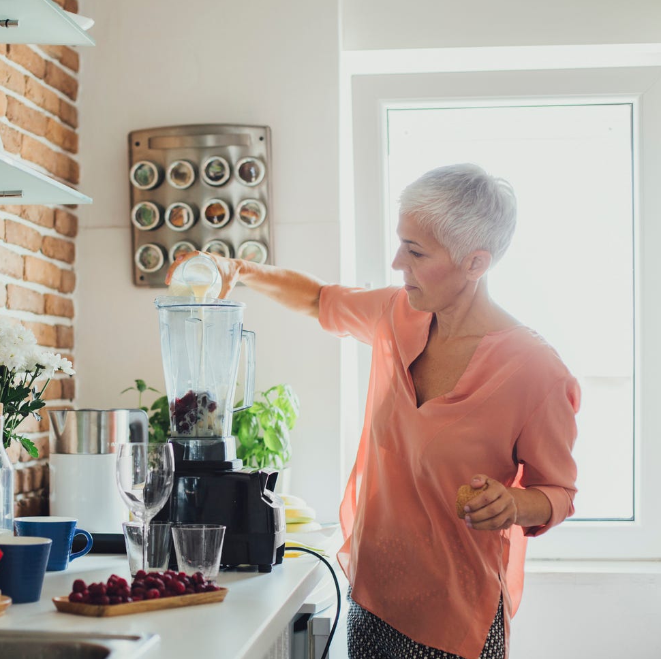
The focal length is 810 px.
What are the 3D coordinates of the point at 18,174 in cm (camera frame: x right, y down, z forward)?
(-56, -28, 146)

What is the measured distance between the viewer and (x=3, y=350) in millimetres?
1417

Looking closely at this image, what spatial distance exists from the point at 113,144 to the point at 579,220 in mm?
1329

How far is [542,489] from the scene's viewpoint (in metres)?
1.28

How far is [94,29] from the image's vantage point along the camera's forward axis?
2239mm

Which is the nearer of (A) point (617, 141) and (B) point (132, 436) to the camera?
(B) point (132, 436)

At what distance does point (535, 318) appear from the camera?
2.30m

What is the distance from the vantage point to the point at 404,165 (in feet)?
7.71

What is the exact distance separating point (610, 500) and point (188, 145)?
1.53 meters

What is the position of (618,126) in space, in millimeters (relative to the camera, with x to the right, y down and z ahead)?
(824, -582, 2308)

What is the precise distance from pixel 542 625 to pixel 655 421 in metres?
0.64

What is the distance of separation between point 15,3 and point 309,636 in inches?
47.7

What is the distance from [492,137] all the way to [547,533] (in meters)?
1.13

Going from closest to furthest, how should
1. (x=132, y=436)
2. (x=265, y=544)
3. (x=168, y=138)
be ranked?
(x=265, y=544) → (x=132, y=436) → (x=168, y=138)

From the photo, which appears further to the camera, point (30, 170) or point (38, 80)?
point (38, 80)

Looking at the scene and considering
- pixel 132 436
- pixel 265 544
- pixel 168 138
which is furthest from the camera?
pixel 168 138

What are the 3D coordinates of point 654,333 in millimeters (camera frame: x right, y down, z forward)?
(897, 10, 2232)

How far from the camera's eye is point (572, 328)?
2.29m

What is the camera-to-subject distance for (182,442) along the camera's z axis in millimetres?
1409

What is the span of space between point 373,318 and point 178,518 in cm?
56

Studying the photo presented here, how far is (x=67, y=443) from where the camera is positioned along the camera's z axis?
1718 millimetres

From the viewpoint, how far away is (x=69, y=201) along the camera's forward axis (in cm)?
166
